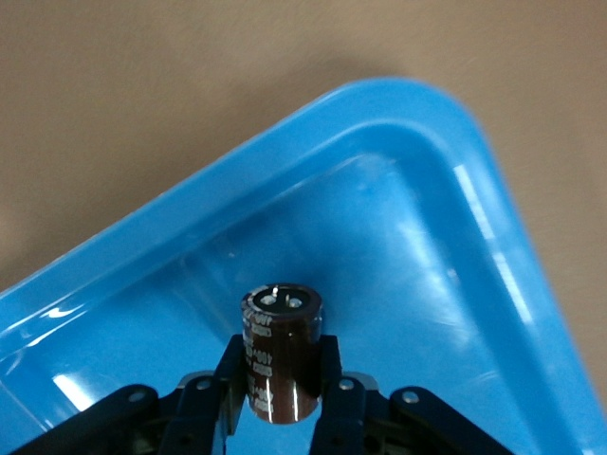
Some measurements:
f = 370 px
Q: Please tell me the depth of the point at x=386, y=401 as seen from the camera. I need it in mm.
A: Maybe 116 millimetres.
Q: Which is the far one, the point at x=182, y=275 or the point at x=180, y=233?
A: The point at x=182, y=275 is the farther one.
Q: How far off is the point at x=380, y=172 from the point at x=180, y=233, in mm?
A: 78 millimetres or so.
